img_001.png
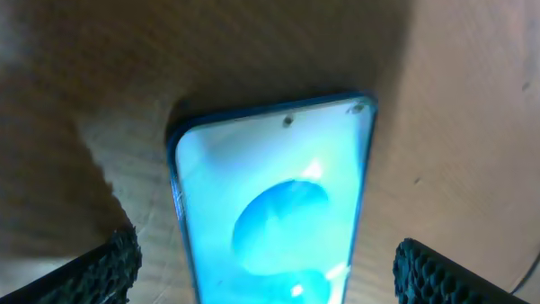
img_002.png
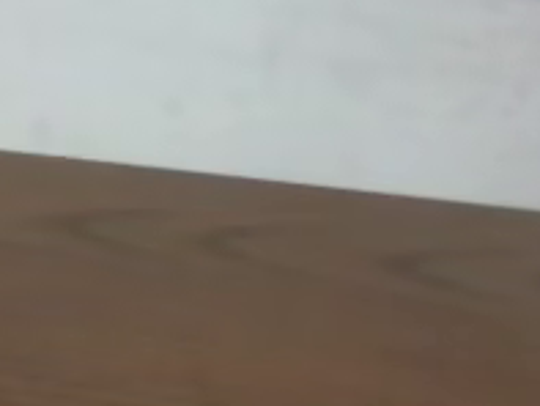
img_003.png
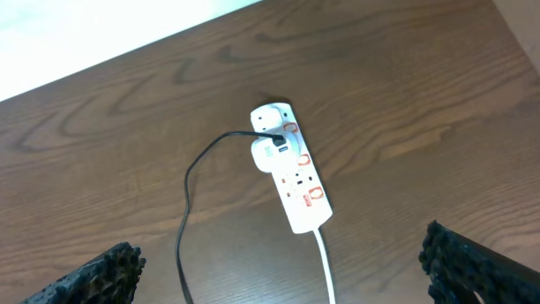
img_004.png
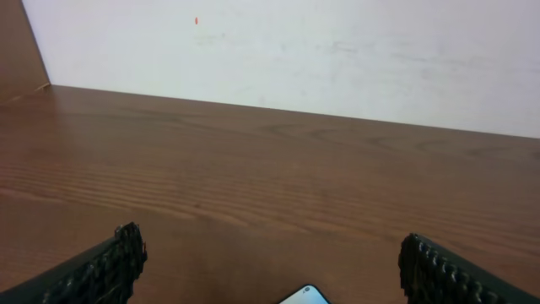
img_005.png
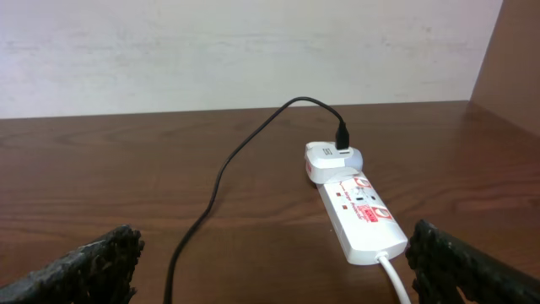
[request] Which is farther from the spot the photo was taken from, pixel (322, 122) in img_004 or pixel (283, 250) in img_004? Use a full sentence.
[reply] For pixel (322, 122) in img_004 versus pixel (283, 250) in img_004, the deeper object is pixel (322, 122) in img_004.
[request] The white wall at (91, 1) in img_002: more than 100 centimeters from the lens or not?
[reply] no
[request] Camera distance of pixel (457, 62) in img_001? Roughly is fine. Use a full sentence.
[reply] The camera depth at pixel (457, 62) in img_001 is 13 centimeters.
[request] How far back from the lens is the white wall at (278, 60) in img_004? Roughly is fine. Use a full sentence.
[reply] The camera sees the white wall at (278, 60) in img_004 at a depth of 56 centimeters.
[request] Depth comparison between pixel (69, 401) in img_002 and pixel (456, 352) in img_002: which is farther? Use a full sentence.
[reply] Between pixel (69, 401) in img_002 and pixel (456, 352) in img_002, the one lying at greater depth is pixel (456, 352) in img_002.
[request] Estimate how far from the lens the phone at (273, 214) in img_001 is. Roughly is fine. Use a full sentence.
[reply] The camera sees the phone at (273, 214) in img_001 at a depth of 11 centimeters.
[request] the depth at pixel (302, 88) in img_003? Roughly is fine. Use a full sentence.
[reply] Pixel (302, 88) in img_003 is at a depth of 49 centimeters.
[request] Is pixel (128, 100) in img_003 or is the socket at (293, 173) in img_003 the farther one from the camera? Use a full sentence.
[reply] Between pixel (128, 100) in img_003 and the socket at (293, 173) in img_003, the one lying at greater depth is pixel (128, 100) in img_003.
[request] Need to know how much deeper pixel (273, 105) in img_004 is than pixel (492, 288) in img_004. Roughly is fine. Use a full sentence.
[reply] Taking pixel (492, 288) in img_004 as the reference, pixel (273, 105) in img_004 is farther away by 55 centimeters.
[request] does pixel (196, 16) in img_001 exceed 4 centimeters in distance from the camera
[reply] yes
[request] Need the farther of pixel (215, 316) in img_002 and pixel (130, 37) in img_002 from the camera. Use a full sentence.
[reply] Between pixel (215, 316) in img_002 and pixel (130, 37) in img_002, the greater distance from the camera belongs to pixel (130, 37) in img_002.
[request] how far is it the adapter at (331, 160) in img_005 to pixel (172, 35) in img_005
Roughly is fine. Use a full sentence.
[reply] The estimated distance from pixel (172, 35) in img_005 to the adapter at (331, 160) in img_005 is 40 centimeters.
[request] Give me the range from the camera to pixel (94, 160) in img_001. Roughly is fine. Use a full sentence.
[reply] Pixel (94, 160) in img_001 sits 8 centimeters from the camera.
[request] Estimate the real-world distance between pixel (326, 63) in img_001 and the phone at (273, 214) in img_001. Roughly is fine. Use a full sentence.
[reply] Going straight from pixel (326, 63) in img_001 to the phone at (273, 214) in img_001 covers 6 centimeters.
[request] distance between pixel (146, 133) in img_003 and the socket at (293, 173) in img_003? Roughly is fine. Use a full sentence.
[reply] distance from pixel (146, 133) in img_003 to the socket at (293, 173) in img_003 is roughly 28 centimeters
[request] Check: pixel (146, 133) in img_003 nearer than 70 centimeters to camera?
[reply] yes
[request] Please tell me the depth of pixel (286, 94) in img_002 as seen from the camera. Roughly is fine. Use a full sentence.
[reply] Pixel (286, 94) in img_002 appears at a camera distance of 61 centimeters.
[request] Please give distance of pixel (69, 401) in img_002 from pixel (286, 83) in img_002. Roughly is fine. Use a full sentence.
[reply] Taking depth into account, pixel (69, 401) in img_002 and pixel (286, 83) in img_002 are 30 centimeters apart.
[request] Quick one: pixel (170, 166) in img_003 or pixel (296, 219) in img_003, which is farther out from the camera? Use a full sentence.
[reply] Between pixel (296, 219) in img_003 and pixel (170, 166) in img_003, the greater distance from the camera belongs to pixel (170, 166) in img_003.
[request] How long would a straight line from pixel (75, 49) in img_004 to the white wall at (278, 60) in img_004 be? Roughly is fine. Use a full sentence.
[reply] Measured point to point, pixel (75, 49) in img_004 and the white wall at (278, 60) in img_004 are 44 centimeters apart.
